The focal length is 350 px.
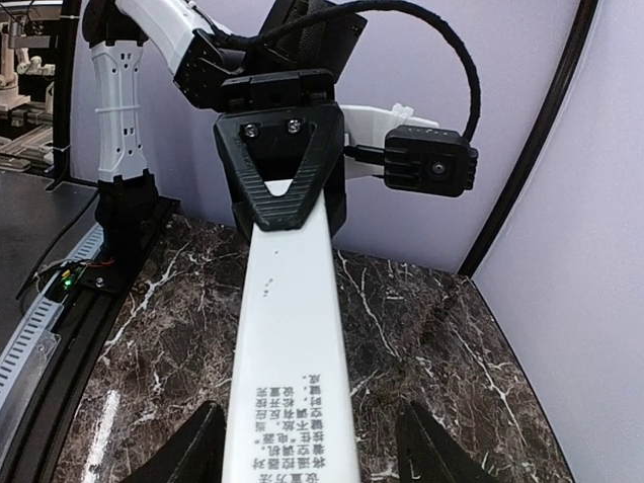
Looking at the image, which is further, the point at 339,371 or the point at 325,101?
the point at 325,101

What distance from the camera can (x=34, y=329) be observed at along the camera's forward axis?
1.089 ft

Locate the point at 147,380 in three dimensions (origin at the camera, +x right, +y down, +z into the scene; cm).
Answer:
(-20.6, 16.5, 35.4)

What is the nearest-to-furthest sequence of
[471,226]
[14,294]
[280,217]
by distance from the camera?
[280,217] < [14,294] < [471,226]

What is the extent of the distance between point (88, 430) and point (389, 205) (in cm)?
68.1

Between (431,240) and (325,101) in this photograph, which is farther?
(431,240)

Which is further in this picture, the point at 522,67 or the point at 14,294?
the point at 522,67

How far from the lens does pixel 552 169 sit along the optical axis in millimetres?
632

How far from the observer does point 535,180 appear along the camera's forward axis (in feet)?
2.237

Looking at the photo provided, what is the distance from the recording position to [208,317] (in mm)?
470

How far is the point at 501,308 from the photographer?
0.708 meters

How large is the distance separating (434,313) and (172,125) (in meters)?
0.635

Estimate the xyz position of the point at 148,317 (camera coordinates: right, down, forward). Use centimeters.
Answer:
(-23.9, 10.5, 43.0)

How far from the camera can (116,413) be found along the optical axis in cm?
30.3

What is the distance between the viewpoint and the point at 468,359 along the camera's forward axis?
555 millimetres

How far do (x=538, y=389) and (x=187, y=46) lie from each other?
2.474 feet

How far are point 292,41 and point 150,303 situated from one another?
1.315 feet

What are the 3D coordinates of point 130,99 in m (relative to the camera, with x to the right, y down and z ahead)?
(-0.255, -0.191, 0.389)

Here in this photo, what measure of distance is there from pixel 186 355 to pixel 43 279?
0.854ft

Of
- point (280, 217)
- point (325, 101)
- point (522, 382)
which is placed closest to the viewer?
point (280, 217)

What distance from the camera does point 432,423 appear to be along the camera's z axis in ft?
0.254

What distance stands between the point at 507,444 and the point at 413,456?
1.612 feet

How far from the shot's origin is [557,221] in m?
0.598
